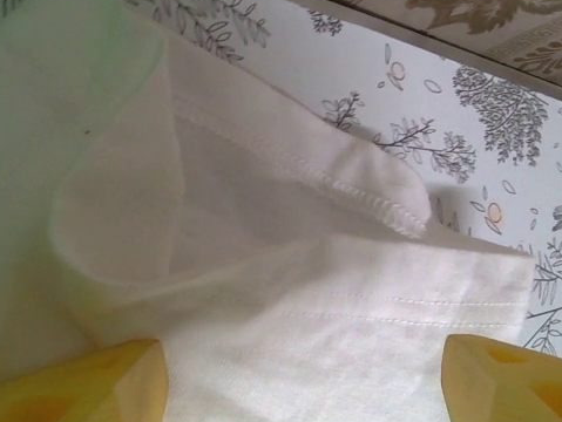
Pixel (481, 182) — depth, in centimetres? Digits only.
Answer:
16.2
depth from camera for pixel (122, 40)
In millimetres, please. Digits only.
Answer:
98
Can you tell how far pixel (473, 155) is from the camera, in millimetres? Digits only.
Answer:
161
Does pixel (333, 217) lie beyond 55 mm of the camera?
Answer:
yep
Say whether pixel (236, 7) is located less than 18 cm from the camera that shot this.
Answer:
yep
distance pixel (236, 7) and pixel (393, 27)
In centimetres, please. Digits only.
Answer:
6.4
